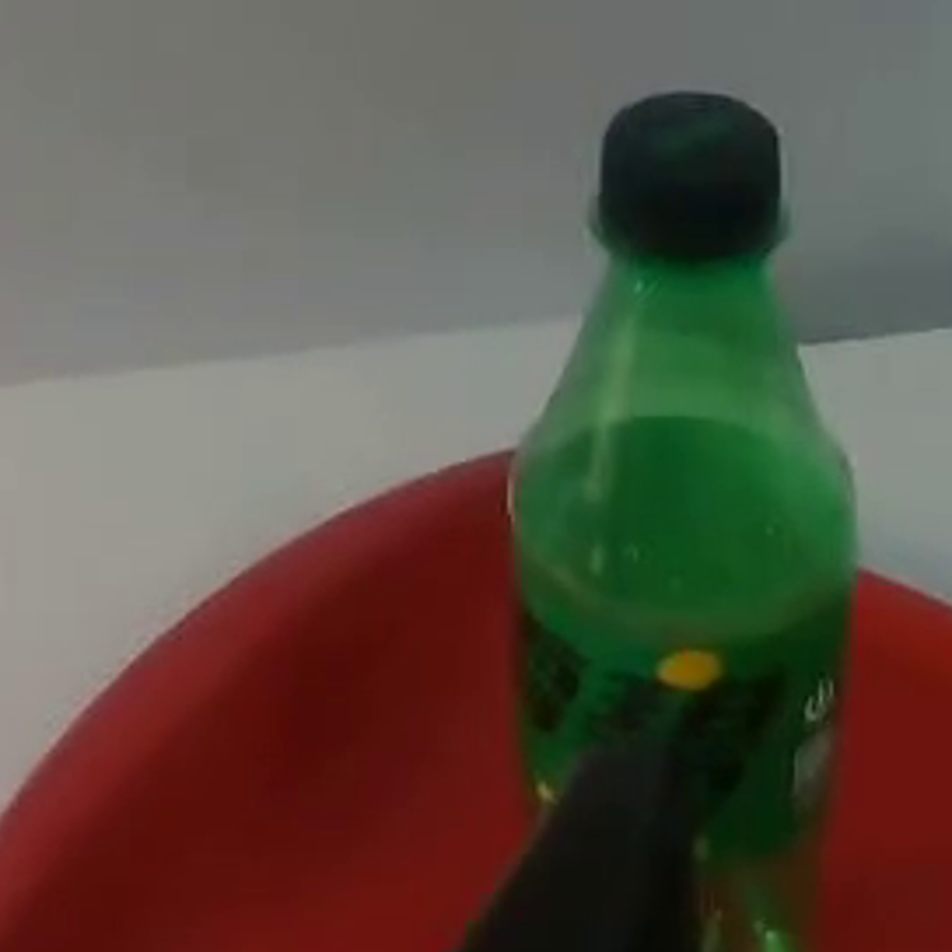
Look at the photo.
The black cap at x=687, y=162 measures 0.03 metres across.
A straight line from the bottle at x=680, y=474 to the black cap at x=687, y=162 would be 0.06 metres long.
